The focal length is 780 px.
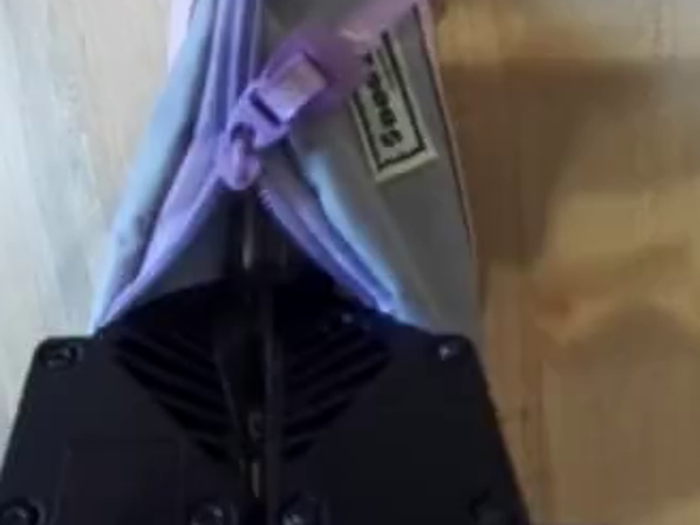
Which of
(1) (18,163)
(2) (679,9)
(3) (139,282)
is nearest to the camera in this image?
(3) (139,282)

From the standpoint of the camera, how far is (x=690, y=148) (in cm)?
24.6

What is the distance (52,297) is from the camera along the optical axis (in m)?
0.27

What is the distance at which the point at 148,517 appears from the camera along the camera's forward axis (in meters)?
0.12

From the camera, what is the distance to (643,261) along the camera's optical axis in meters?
0.25

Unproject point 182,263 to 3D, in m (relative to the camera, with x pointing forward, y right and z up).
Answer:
(0.171, -0.037, 0.000)

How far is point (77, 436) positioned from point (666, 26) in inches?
7.91

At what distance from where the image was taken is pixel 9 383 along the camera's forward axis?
0.918ft

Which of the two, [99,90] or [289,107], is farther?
[99,90]

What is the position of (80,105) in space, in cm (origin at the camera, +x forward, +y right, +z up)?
(25.6, -9.1, 5.3)

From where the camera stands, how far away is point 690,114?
244 millimetres

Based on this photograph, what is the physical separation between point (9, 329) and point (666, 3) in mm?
240

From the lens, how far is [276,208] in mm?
174

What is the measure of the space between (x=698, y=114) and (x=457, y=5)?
0.253 feet

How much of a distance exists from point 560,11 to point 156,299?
15.0 cm

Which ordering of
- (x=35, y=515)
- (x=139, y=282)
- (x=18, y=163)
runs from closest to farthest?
(x=35, y=515) → (x=139, y=282) → (x=18, y=163)

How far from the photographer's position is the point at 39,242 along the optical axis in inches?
10.53

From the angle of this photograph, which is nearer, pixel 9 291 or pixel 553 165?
pixel 553 165

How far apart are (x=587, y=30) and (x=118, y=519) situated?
195 mm

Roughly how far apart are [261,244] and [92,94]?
0.378ft

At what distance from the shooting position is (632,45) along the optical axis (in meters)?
0.24

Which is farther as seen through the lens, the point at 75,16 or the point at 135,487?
the point at 75,16

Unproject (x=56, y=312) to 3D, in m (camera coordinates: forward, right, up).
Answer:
(0.273, -0.106, -0.018)
